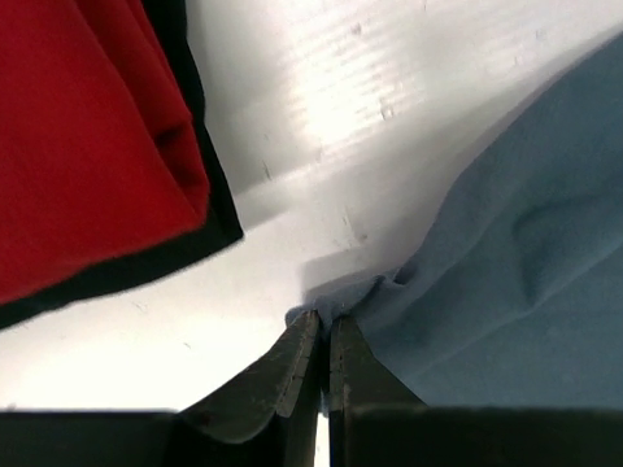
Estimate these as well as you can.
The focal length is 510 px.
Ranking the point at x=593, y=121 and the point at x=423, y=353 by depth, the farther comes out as the point at x=423, y=353.
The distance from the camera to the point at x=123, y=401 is 9.7 inches.
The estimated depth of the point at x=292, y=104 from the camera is 7.3 inches.
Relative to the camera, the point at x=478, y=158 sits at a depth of 7.0 inches.
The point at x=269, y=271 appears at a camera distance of 8.2 inches.
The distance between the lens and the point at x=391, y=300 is 7.8 inches.
